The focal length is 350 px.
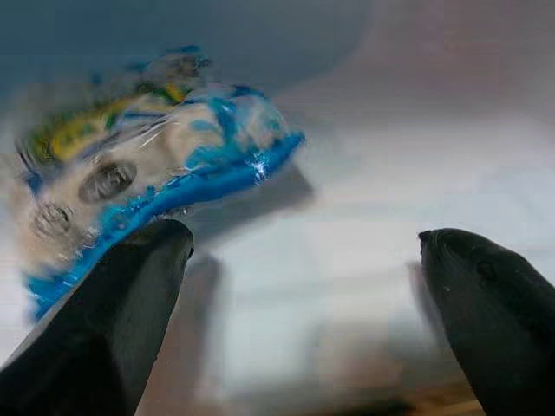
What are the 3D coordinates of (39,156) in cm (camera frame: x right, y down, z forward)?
(-8.5, -1.6, 12.4)

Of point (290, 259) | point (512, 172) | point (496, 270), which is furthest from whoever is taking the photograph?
point (512, 172)

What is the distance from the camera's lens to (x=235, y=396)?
0.294ft

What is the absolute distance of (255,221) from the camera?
0.412 feet

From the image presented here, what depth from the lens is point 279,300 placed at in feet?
0.34

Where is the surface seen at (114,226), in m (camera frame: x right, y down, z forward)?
(-0.049, 0.007, 0.103)

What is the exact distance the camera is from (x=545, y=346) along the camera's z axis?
59mm

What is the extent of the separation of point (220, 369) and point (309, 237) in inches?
2.00

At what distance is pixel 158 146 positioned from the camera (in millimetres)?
113

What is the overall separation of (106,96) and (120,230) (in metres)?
0.08

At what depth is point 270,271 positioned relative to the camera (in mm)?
112

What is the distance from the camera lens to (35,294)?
0.10 meters

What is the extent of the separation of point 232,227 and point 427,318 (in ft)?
0.23

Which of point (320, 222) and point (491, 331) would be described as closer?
point (491, 331)

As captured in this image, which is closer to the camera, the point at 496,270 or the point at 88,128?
the point at 496,270

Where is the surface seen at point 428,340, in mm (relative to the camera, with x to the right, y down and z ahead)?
(43, 39, 99)

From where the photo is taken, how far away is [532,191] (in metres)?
0.14

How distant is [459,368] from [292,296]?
0.05 m

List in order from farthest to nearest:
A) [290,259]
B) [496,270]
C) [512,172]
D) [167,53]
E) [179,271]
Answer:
[167,53] > [512,172] > [290,259] > [179,271] > [496,270]

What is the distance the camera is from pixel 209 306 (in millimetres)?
105

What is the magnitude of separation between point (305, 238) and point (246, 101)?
0.171 ft

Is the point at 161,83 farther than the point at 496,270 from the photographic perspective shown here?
Yes
